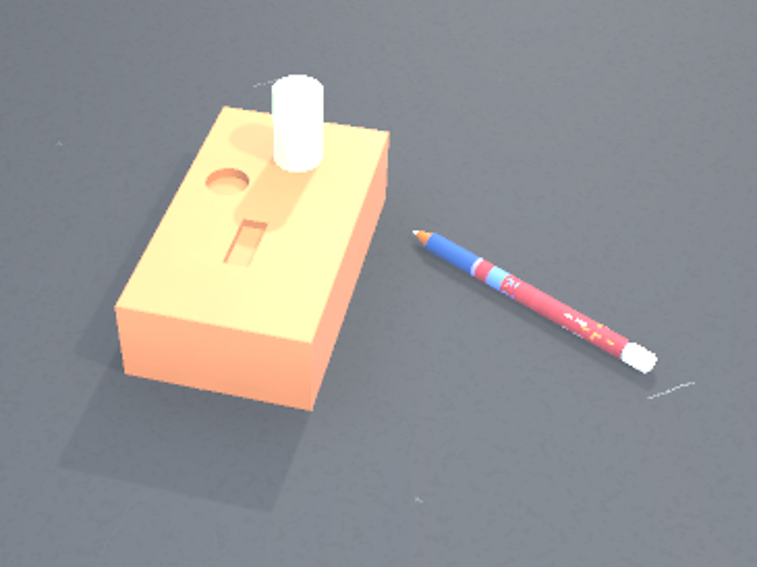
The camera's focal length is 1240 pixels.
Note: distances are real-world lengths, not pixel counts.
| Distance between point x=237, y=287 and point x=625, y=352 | 0.156 metres |
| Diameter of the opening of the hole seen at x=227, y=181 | 0.018 metres |
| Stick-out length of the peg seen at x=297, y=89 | 0.035 metres |
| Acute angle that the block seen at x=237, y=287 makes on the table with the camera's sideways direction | 78° |
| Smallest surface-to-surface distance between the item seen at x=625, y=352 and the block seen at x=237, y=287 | 0.018 metres |
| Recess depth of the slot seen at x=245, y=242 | 0.004 metres |
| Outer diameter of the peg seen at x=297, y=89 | 0.021 metres |
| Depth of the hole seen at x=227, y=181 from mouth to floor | 0.005 metres |
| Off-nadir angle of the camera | 47° |
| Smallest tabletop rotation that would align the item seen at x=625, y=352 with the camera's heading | 52° |
